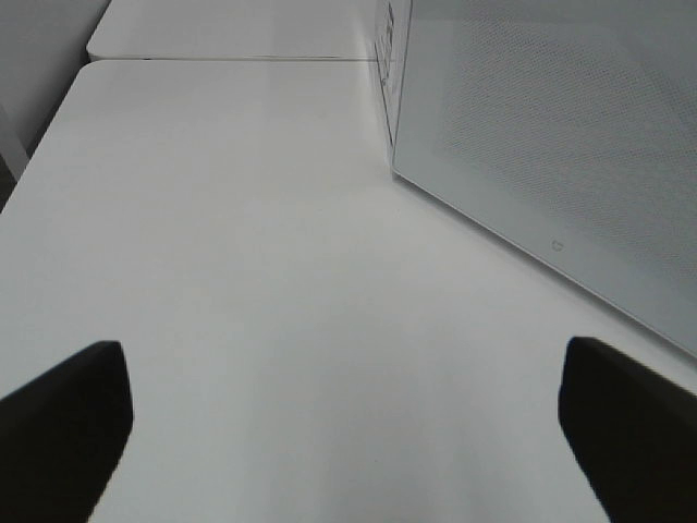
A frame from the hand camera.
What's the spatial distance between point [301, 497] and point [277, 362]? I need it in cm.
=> 9.4cm
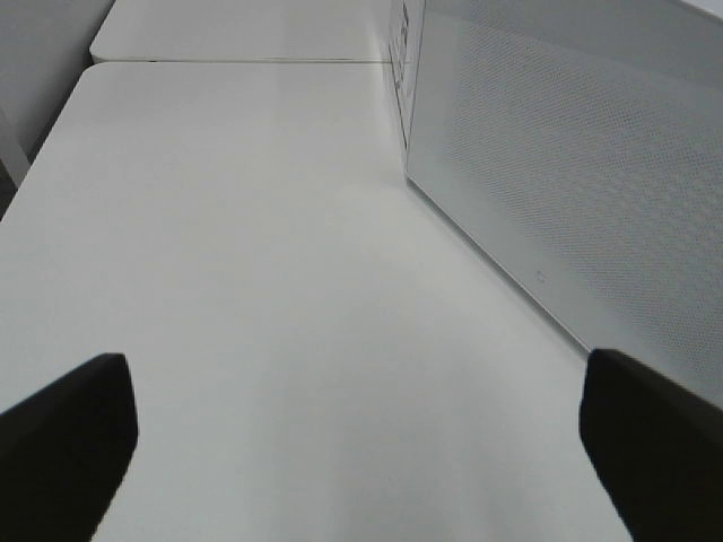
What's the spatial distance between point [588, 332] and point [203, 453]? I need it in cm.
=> 27.0cm
